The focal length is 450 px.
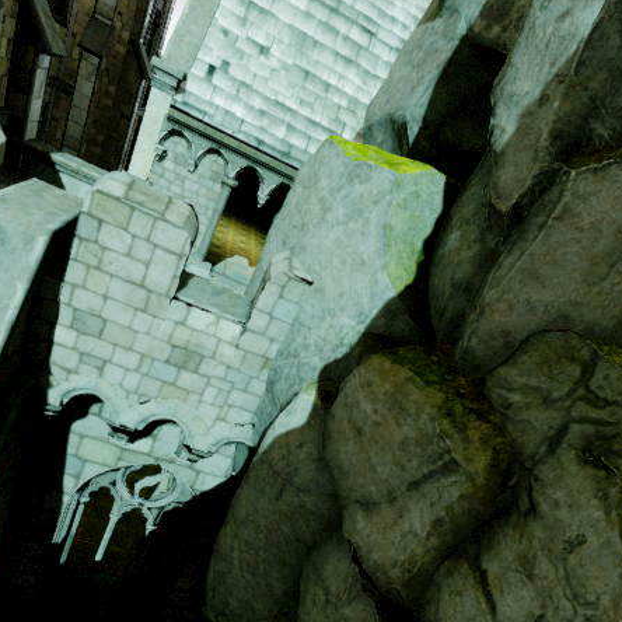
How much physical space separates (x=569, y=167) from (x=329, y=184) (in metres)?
2.69

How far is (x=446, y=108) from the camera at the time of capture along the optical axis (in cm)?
781

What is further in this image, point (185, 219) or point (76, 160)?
point (76, 160)

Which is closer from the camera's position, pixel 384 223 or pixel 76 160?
pixel 384 223

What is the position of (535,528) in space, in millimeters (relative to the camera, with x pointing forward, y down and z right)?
(3567, 1769, 1805)

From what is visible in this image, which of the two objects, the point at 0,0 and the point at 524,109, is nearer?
the point at 524,109

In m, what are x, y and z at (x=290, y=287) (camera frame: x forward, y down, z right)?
(6.16, -0.28, -0.29)

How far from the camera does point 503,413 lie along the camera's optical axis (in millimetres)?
4346

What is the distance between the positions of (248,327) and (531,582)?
436cm

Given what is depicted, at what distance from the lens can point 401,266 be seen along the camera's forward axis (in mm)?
5681

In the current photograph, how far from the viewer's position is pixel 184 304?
20.7 feet

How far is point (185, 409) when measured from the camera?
6714mm

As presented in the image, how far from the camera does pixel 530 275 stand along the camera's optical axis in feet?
14.9

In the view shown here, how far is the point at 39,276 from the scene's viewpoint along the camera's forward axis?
5540 millimetres

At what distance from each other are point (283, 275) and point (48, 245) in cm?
289

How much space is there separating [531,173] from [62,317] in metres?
5.83

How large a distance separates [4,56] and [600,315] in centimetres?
1188

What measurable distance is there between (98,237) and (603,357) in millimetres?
5552

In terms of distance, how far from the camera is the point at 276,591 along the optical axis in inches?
234

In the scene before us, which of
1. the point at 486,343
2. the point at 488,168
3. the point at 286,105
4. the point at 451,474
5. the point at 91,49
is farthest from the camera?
the point at 91,49

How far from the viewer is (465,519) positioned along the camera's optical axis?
4.05 m

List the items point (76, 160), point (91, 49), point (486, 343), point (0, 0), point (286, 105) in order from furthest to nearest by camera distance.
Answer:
point (91, 49)
point (286, 105)
point (76, 160)
point (0, 0)
point (486, 343)

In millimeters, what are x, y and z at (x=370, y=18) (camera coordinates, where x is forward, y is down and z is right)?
(14145, -8247, 1627)
